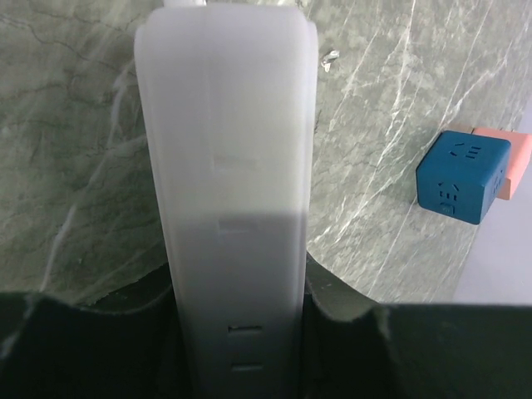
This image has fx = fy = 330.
Prompt: Would the blue cube plug be on the left or right hand side of a person looking over the camera's shoulder?
Response: right

Prompt: Would the pink cube at (521, 141) sit on the right once the photo is rotated through 180 degrees?
Response: no

